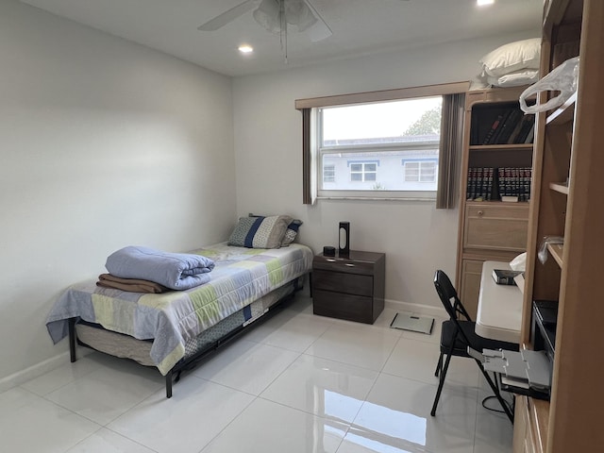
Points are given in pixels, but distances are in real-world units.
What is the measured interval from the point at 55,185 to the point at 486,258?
131 inches

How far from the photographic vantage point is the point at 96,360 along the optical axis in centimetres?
269

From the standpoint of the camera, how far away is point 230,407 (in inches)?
84.0

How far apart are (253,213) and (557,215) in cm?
337

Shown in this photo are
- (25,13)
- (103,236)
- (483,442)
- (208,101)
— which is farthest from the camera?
(208,101)

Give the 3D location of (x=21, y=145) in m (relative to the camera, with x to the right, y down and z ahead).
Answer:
(-1.85, -0.53, 2.32)

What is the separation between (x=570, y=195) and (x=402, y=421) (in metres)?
1.76

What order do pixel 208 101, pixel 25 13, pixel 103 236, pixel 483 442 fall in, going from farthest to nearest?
pixel 208 101
pixel 103 236
pixel 25 13
pixel 483 442

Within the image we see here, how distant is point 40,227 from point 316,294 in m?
2.33

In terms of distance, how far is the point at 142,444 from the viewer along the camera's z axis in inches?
72.2

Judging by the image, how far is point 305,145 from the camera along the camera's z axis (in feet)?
12.4

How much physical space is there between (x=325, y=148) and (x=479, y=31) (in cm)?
172

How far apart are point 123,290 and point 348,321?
2.00 meters

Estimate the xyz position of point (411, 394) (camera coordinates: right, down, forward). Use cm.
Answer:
(70, 107, 225)

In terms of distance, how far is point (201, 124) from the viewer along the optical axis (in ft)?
12.4

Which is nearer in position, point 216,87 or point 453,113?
point 453,113

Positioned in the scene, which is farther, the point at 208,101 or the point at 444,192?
the point at 208,101

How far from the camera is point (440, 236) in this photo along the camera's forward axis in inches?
132

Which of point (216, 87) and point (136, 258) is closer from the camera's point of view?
point (136, 258)

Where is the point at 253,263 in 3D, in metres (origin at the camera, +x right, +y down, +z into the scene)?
(-0.43, 0.33, 3.12)

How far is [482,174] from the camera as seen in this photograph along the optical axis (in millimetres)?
2898

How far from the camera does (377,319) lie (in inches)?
134

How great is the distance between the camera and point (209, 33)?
9.43ft
